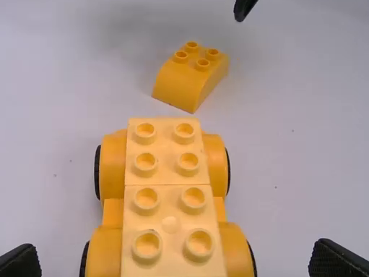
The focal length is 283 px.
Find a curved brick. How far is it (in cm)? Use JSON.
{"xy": [191, 77], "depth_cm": 18.0}
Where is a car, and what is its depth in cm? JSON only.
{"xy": [166, 221], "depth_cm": 9.4}
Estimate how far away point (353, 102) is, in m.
0.21
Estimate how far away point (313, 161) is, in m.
0.17
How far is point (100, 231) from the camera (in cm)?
9.9
